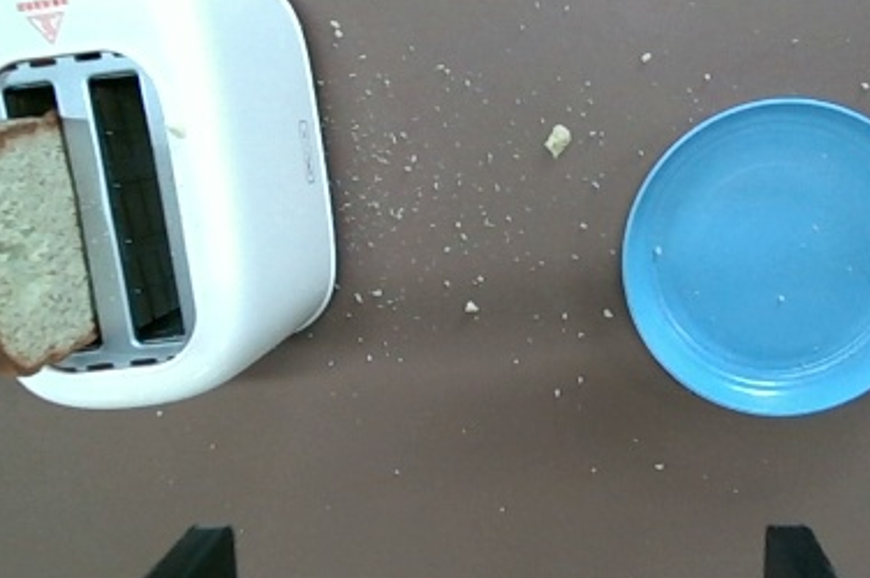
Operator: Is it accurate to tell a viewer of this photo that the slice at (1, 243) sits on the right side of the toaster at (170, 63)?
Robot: No
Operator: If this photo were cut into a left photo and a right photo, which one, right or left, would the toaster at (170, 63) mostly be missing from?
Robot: Right
